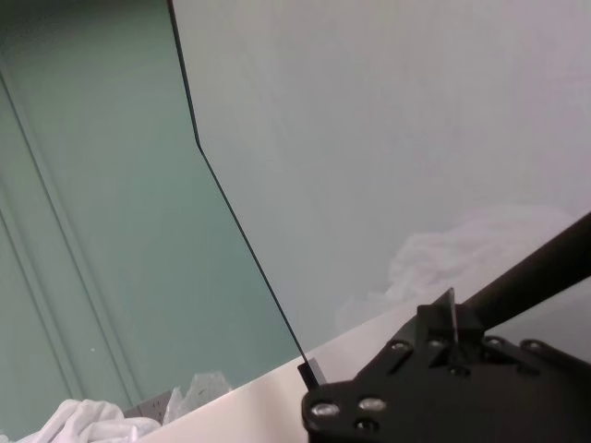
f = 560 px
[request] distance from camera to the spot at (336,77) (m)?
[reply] 0.278 metres
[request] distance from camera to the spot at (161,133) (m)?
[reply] 1.603 metres
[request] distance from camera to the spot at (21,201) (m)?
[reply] 1.495 metres
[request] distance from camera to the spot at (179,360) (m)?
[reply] 1.421 metres
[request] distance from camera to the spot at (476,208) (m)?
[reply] 0.208 metres
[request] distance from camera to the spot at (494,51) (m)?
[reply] 0.165 metres
